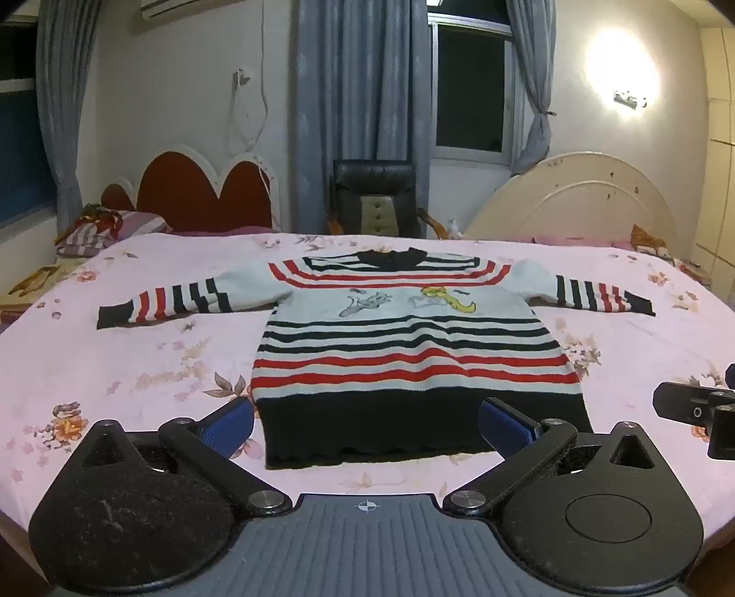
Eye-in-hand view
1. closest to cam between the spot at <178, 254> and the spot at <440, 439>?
The spot at <440, 439>
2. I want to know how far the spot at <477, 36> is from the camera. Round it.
149 cm
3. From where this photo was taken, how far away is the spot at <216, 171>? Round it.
181 cm
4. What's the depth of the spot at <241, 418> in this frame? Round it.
13 cm
